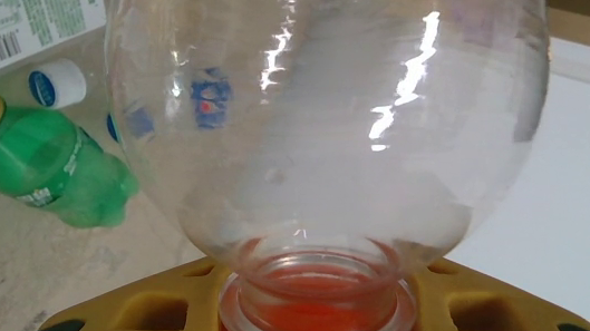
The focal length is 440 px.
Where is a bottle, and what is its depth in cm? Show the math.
Position in the image: (34, 155)
Endpoints: (21, 200), (62, 114)
Apparent size = √((62 − 21)² + (200 − 114)²) = 95 px
Actual size ≈ 6.1 cm
Depth = focal length × actual size ÷ apparent size = 440 × 6.1 ÷ 95 = 28.3 cm
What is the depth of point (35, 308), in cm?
38.0
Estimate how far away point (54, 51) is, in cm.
27.6
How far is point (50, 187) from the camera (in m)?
0.28
